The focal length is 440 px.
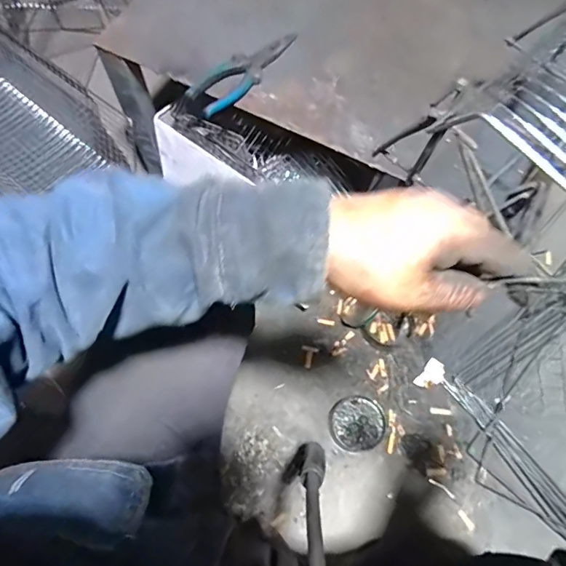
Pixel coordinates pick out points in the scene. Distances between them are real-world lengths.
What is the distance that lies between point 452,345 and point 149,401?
638 mm

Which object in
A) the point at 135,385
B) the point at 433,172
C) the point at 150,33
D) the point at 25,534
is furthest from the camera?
the point at 150,33

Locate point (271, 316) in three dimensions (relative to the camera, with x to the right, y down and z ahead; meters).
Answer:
(-0.022, 0.065, 0.851)

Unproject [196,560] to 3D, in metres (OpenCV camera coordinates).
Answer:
(-0.048, 0.154, 0.246)

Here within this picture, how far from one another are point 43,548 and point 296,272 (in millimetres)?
184

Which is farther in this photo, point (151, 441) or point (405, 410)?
point (405, 410)

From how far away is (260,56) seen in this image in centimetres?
60.7

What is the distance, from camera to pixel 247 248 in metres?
0.230

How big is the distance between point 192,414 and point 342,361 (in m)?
0.473

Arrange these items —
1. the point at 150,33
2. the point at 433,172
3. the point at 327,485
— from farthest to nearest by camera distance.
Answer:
1. the point at 327,485
2. the point at 150,33
3. the point at 433,172

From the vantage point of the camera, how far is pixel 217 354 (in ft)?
1.427

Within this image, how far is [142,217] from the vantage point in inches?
8.82

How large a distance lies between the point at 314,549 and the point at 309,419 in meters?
0.414

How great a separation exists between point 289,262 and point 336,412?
610 mm

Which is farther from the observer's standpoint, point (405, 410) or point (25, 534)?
point (405, 410)

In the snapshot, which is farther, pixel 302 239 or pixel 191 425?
pixel 191 425

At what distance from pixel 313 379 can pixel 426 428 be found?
0.222 metres

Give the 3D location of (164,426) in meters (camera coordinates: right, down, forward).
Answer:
(-0.110, 0.133, 0.410)

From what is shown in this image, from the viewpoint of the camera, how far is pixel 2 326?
0.712 ft

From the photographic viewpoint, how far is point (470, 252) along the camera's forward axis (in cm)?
23.4

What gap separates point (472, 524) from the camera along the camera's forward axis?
751mm

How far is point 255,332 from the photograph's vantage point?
0.846 m

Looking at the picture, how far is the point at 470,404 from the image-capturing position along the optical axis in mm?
826
